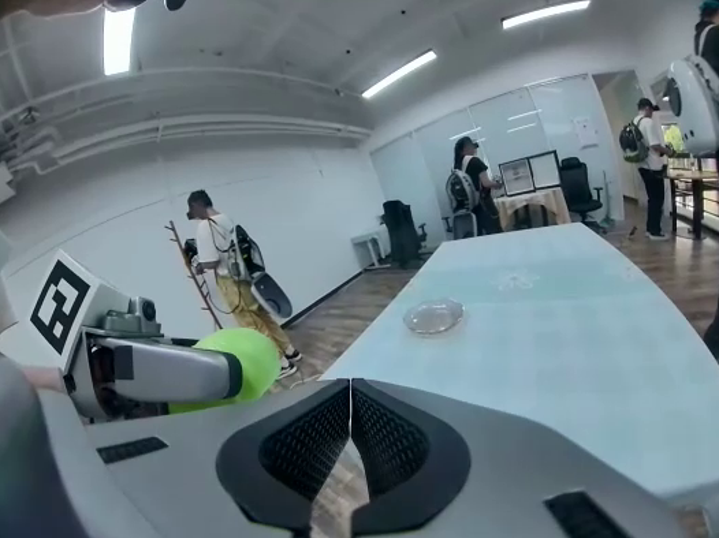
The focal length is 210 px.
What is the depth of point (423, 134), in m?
3.368
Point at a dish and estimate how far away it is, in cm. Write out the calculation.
Position in the image: (433, 317)
Edges: (403, 316), (462, 316)
Size in pixels = 462 - 403 = 59 px
Actual size ~ 15.8 cm
Distance from the camera = focal length * actual size / size in pixels = 210 * 15.8 / 59 = 56.2 cm
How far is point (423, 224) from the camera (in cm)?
339.9
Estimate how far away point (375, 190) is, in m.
4.298
